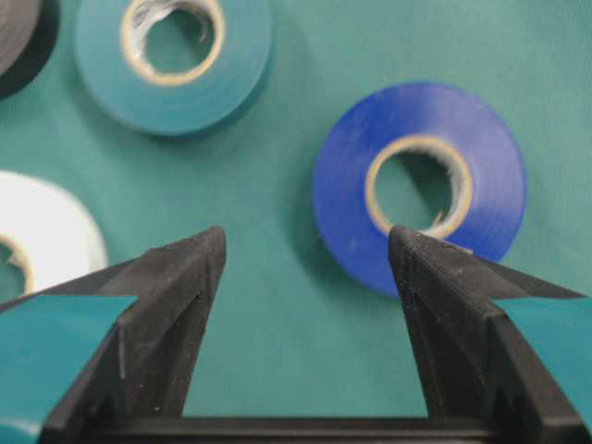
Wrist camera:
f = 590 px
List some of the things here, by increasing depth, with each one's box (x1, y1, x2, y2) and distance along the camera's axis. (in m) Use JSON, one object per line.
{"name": "blue tape roll", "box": [313, 83, 526, 297], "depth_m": 0.205}
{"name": "white tape roll", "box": [0, 171, 107, 294], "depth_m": 0.211}
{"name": "blue tape roll", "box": [76, 0, 271, 135], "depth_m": 0.212}

